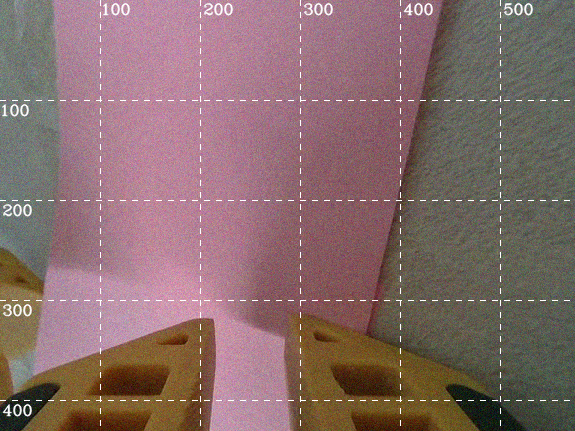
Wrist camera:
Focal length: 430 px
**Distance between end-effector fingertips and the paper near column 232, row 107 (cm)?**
4.9cm.

